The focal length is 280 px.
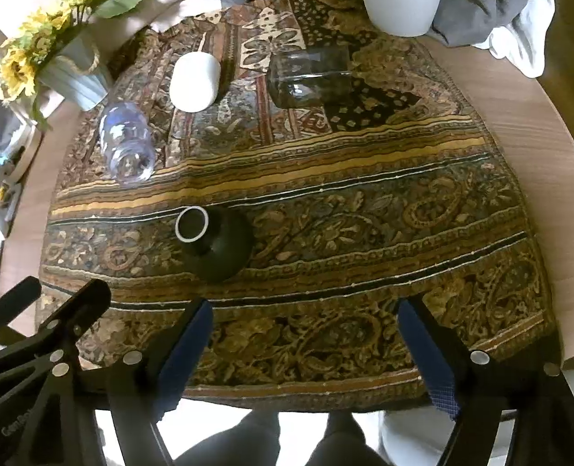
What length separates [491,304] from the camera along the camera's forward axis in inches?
7.57

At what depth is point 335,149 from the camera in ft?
0.916

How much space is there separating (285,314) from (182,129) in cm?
27.5

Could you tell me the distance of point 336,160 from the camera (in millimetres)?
274

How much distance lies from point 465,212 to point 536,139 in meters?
0.175

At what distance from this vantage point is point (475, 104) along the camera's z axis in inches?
10.48

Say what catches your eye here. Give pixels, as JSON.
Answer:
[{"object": "round wooden table", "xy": [551, 167]}]

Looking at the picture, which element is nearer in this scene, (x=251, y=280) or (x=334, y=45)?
(x=251, y=280)

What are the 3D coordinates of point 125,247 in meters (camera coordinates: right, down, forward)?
(-0.193, 0.018, 0.294)

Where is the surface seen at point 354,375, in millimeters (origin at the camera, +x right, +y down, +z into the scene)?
(53, 116, 201)

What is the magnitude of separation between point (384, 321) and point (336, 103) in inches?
9.67

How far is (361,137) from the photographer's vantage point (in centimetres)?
27.9

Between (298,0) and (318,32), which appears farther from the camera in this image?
(298,0)

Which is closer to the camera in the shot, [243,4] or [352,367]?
[352,367]

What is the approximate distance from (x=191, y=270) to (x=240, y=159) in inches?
5.13

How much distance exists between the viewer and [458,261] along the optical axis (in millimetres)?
213

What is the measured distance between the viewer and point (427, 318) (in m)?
0.089

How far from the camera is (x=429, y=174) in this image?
24.7 centimetres
